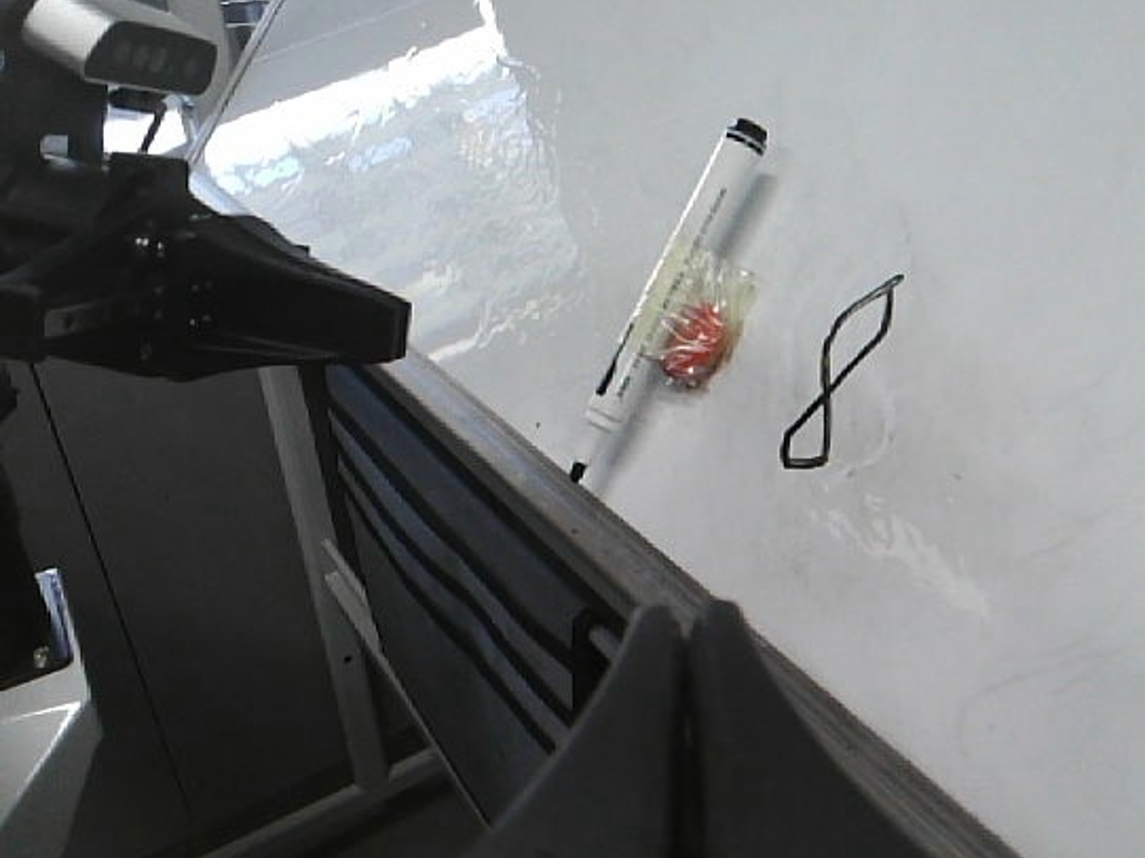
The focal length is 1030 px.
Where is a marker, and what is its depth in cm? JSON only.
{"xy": [725, 182], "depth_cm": 36.8}
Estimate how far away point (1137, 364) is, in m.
0.27
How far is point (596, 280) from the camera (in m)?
0.43
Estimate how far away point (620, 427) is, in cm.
38.6
